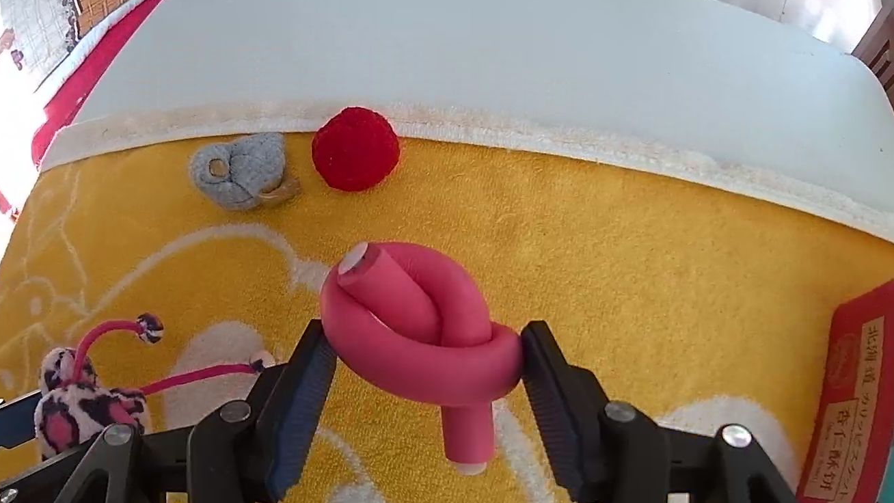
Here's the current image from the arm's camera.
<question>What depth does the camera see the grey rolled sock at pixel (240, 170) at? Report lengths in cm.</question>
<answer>18.9 centimetres</answer>
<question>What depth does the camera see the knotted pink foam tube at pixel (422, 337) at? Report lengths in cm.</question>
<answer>11.1 centimetres</answer>
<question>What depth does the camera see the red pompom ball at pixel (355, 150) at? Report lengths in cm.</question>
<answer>19.0 centimetres</answer>
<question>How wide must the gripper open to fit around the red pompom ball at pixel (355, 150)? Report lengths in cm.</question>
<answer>4.2 centimetres</answer>
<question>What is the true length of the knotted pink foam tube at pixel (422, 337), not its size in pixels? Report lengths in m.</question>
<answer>0.056 metres</answer>
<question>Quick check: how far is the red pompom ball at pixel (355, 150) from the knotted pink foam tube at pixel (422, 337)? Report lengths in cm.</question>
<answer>10.7 centimetres</answer>
